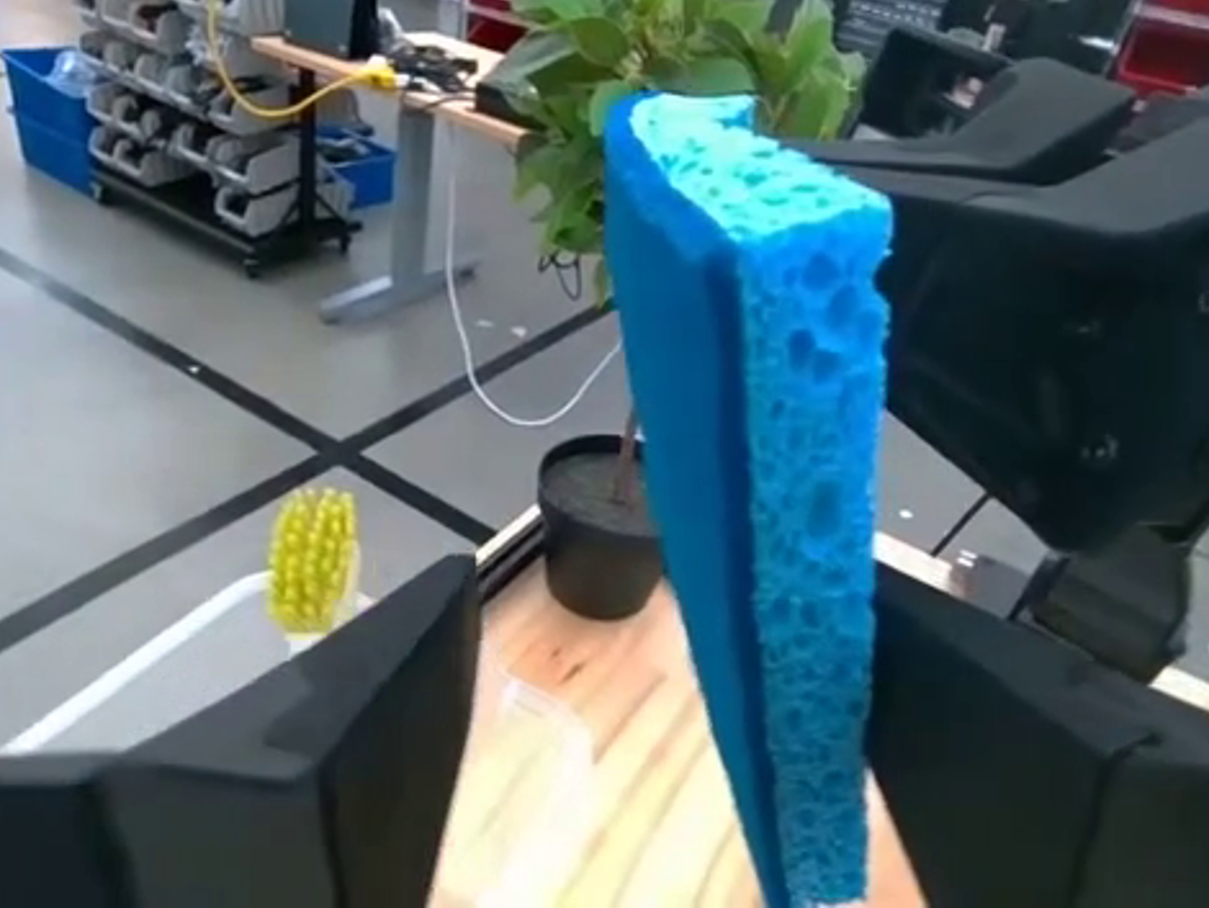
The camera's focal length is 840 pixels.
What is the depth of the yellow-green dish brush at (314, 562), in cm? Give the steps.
Actual size: about 3.5 cm
Endpoints: (271, 562), (356, 562)
Size in pixels = 356 - 271 = 85 px
Depth = focal length * actual size / size in pixels = 840 * 3.5 / 85 = 34.6 cm
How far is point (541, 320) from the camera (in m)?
3.006
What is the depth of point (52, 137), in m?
3.136
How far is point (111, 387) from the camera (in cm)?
224.4
